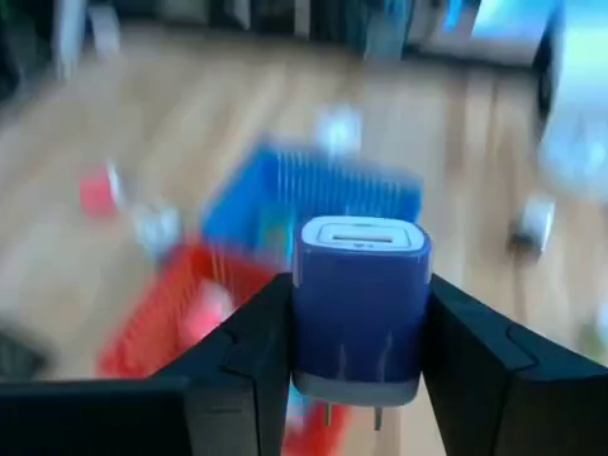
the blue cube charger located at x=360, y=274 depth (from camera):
83 mm
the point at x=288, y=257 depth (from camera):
350 mm
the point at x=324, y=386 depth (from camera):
87 mm
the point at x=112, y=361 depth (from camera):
259 mm
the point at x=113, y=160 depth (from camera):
456 mm
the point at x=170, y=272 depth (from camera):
295 mm
